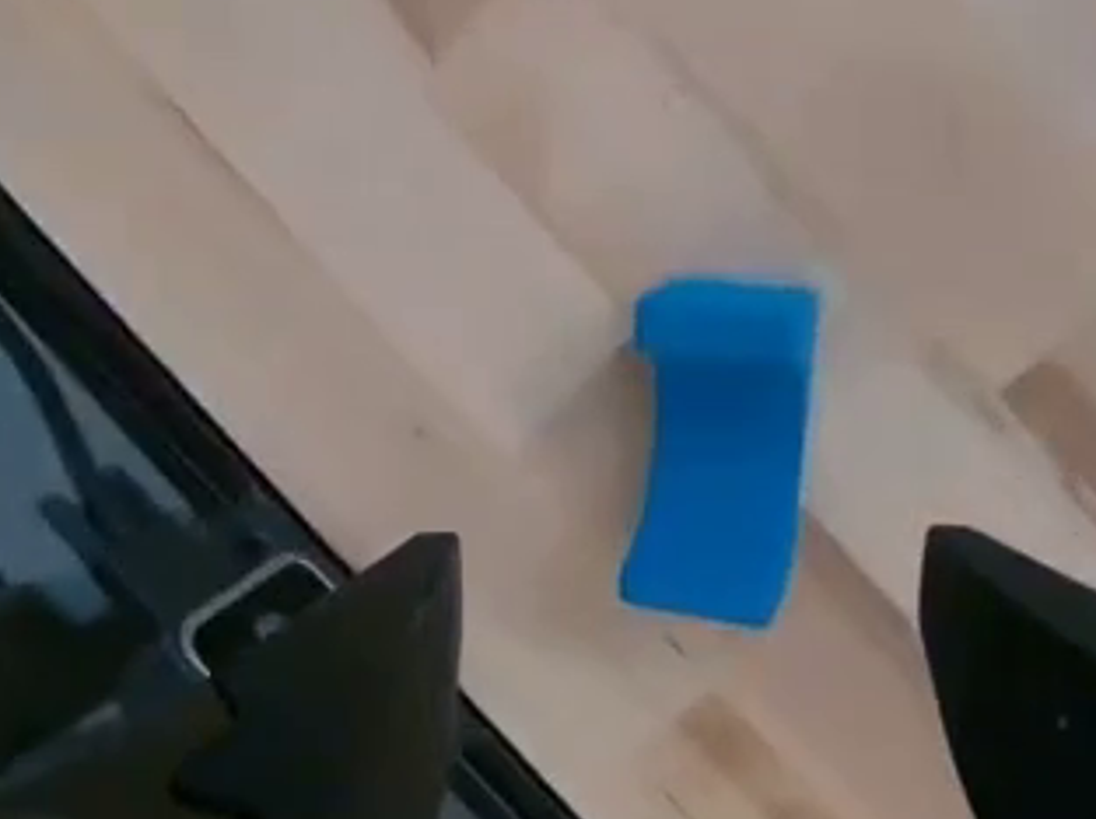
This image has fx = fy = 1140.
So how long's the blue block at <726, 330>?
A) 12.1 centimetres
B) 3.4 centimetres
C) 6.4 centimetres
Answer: C
